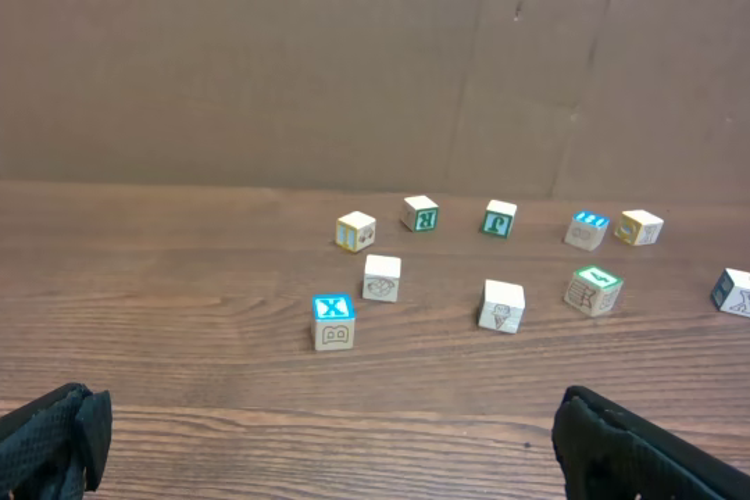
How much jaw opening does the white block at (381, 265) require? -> 3.0 centimeters
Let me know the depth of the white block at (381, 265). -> 39.9 centimeters
